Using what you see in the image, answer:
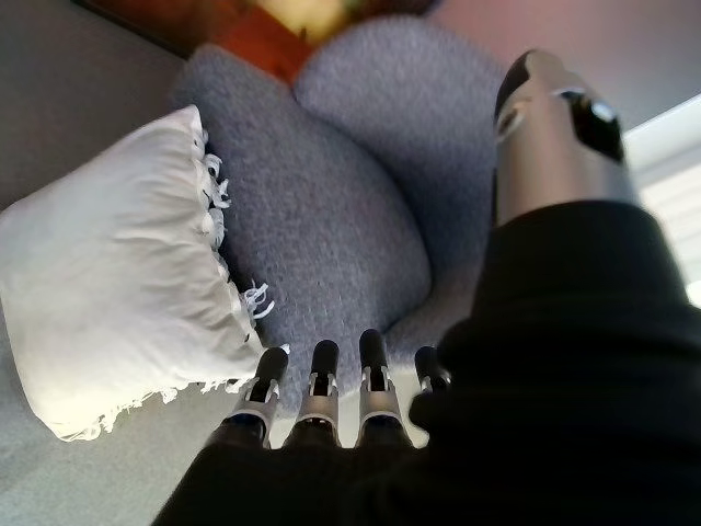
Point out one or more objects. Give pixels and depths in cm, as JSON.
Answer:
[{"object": "cushion", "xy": [115, 290], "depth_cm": 39.5}, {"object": "armchair", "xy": [328, 208], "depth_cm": 59.6}]

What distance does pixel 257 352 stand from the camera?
0.42 m

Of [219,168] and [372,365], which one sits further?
[219,168]

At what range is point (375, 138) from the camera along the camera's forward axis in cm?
83.8

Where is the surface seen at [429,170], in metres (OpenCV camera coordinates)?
(0.220, -0.261, 0.901)

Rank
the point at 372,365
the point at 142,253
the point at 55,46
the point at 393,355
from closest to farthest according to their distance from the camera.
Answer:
1. the point at 372,365
2. the point at 142,253
3. the point at 393,355
4. the point at 55,46

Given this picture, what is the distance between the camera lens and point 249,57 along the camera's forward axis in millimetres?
1163

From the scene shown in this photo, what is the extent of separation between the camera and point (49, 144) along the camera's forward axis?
684mm

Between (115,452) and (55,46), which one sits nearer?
(115,452)

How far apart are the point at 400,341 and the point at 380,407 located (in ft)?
1.53

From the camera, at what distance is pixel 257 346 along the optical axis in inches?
17.01

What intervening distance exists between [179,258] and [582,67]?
109.0cm

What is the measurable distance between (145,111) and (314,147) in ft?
1.82

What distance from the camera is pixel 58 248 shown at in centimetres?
43.2

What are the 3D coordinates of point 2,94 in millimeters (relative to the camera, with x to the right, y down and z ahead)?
(-682, -342, 651)

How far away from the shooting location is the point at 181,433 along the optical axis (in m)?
0.64

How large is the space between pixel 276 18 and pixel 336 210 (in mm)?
852

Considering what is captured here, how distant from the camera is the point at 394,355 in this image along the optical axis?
21.85 inches
